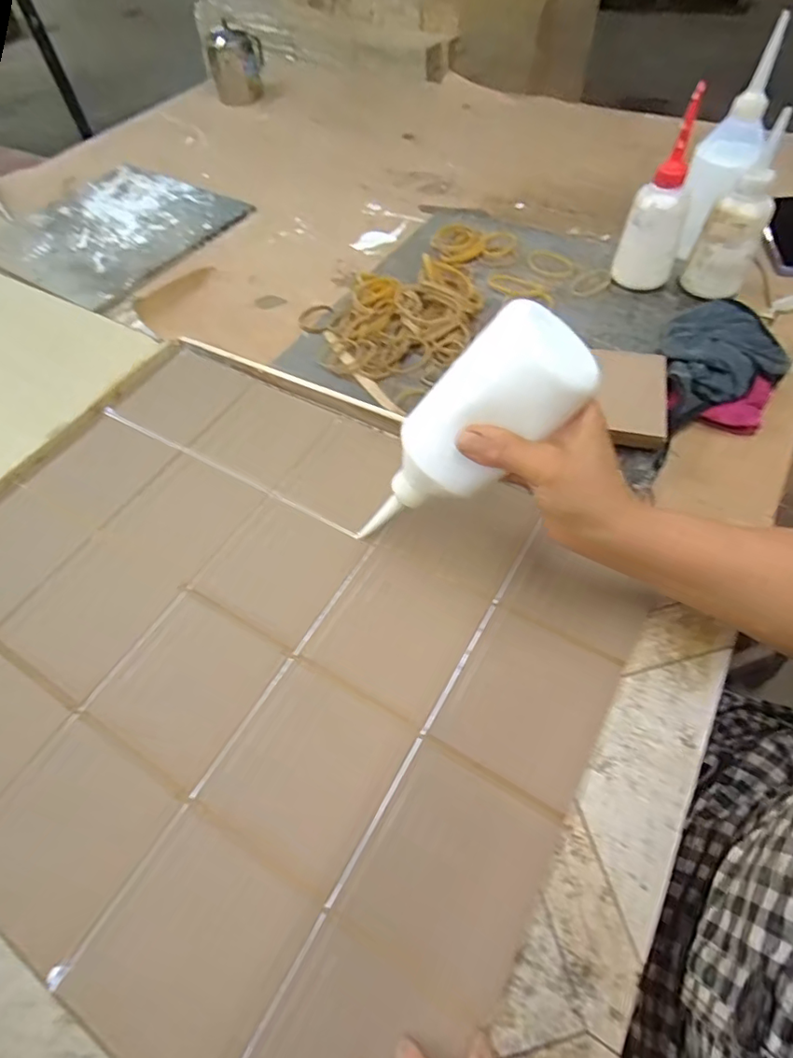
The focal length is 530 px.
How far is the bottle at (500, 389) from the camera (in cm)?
34.6
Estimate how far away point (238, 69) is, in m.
0.973
